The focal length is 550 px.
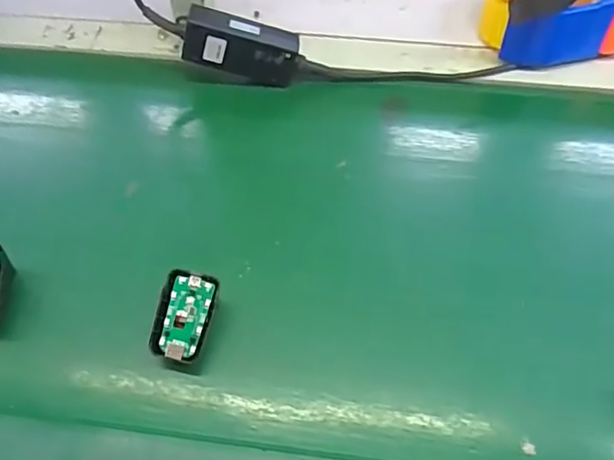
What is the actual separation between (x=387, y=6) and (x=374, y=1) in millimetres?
19

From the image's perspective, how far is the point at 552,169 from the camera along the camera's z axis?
56.4 cm

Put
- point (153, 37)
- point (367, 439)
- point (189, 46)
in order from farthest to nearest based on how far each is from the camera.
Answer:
point (153, 37) → point (189, 46) → point (367, 439)

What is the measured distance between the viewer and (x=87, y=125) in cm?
57.3

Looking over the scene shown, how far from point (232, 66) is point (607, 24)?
38.7 centimetres

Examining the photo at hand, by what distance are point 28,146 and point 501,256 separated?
1.681ft

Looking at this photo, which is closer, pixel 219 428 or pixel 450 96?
pixel 219 428

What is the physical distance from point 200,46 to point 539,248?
1.335ft

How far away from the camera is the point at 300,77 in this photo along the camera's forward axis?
606 mm

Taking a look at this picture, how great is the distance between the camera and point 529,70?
60.4cm

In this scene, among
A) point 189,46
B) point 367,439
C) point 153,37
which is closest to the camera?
point 367,439

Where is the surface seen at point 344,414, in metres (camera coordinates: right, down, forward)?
(0.028, 0.140, 0.412)

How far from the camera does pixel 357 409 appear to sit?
415mm

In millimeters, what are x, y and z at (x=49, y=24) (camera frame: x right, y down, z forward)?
(-306, -244, 646)

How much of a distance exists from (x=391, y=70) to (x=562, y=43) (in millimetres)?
177

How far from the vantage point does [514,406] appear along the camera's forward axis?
58.7cm

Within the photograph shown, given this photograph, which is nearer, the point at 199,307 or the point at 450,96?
the point at 199,307

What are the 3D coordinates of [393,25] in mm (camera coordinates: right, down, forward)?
(99, -236, 648)

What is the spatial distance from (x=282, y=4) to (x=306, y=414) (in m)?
0.494

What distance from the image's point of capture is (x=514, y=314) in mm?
593

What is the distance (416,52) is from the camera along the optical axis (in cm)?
62.7

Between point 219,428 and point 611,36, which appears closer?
point 219,428

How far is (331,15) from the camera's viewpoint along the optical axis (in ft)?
2.184
